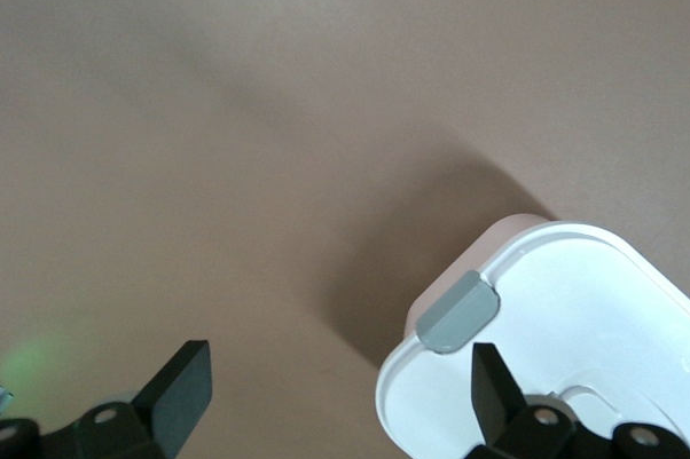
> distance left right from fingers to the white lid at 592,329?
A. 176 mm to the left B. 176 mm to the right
B. 176 mm to the right
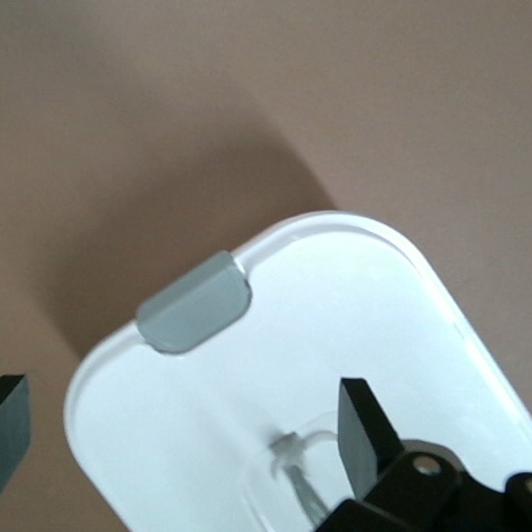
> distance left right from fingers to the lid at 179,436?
14 mm to the left
